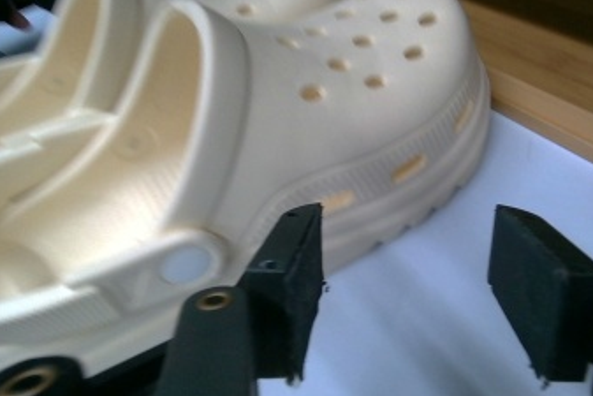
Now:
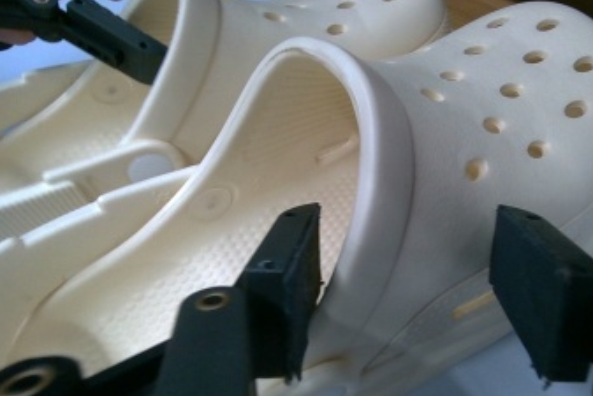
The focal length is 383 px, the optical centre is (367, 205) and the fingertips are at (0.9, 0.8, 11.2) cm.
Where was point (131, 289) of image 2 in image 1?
[70, 216]
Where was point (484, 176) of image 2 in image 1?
[321, 100]
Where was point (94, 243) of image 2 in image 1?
[34, 172]
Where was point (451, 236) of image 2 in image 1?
[288, 141]
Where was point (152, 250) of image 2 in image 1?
[86, 182]
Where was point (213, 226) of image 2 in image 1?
[138, 165]
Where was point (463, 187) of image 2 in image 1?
[299, 106]
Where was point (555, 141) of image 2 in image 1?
[391, 76]
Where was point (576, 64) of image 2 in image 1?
[419, 19]
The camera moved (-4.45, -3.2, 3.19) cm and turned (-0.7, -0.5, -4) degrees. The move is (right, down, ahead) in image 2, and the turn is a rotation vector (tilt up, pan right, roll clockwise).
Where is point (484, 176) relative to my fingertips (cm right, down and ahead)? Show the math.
Same point in image 1: (321, 100)
Lens distortion: small
With the camera's turn undone = (321, 100) rotated by (0.7, 0.5, 4) degrees = (332, 92)
Shift in x = 332 - 484 = -152 px
Pixels from centre = 332 - 367 = -35 px
Depth = (focal length * move right - pixels from centre * move ahead) / shift = (383 * (-4.45) - (-35) * 3.19) / (-152) = (-1704.35 - (-111.65)) / (-152) = -1592.7 / (-152) = 10.5 cm
Right of the camera = (x - centre x) * depth / focal length = (484 - 367) * 10.5 / 383 = 3.2 cm
Down from the camera = (y - centre y) * depth / focal length = (176 - 205) * 10.5 / 383 = -0.8 cm
Offset = (right, down, depth) - fingertips = (3.2, -0.8, 10.5) - (0.9, 0.8, 11.2) = (2.3, -1.6, -0.7) cm
Between the fingers? maybe
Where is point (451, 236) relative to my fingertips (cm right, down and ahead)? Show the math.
Same point in image 1: (288, 141)
Lens distortion: small
With the camera's turn undone = (288, 141) rotated by (0.7, 0.5, 4) degrees = (296, 131)
Shift in x = 296 - 451 = -155 px
Pixels from centre = 296 - 367 = -71 px
Depth = (focal length * move right - pixels from centre * move ahead) / shift = (383 * (-4.45) - (-71) * 3.19) / (-155) = (-1704.35 - (-226.49)) / (-155) = -1477.86 / (-155) = 9.5 cm
Right of the camera = (x - centre x) * depth / focal length = (451 - 367) * 9.5 / 383 = 2.1 cm
Down from the camera = (y - centre y) * depth / focal length = (236 - 205) * 9.5 / 383 = 0.8 cm
Offset = (right, down, depth) - fingertips = (2.1, 0.8, 9.5) - (0.9, 0.8, 11.2) = (1.2, 0.0, -1.7) cm
Between the fingers? yes
